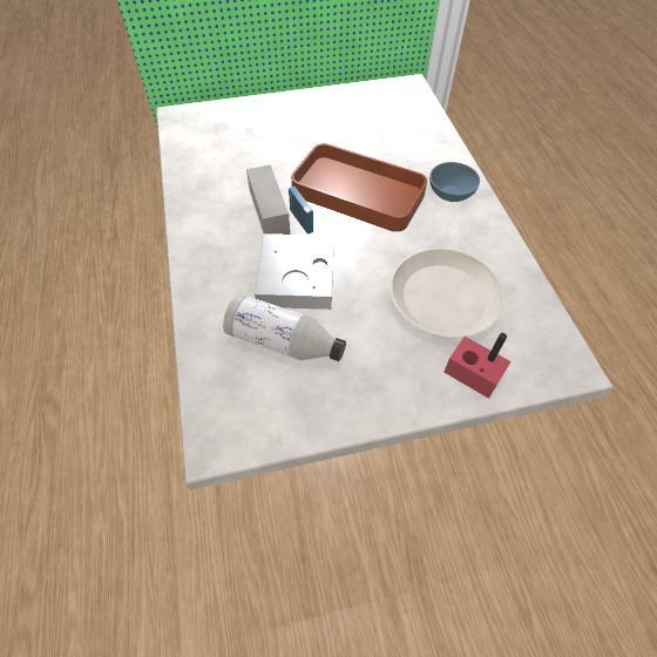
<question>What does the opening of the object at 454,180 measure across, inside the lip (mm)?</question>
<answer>82 mm.</answer>
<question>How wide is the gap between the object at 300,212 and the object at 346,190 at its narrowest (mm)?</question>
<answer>24 mm.</answer>
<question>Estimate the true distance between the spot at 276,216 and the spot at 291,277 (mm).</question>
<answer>114 mm.</answer>
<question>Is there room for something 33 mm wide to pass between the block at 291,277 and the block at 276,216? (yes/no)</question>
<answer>No.</answer>
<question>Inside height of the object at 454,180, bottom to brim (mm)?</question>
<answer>34 mm.</answer>
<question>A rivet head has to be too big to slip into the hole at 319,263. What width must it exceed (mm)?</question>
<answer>23 mm.</answer>
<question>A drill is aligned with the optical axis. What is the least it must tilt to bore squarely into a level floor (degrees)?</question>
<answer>34°.</answer>
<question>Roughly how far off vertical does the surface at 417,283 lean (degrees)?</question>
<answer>90°.</answer>
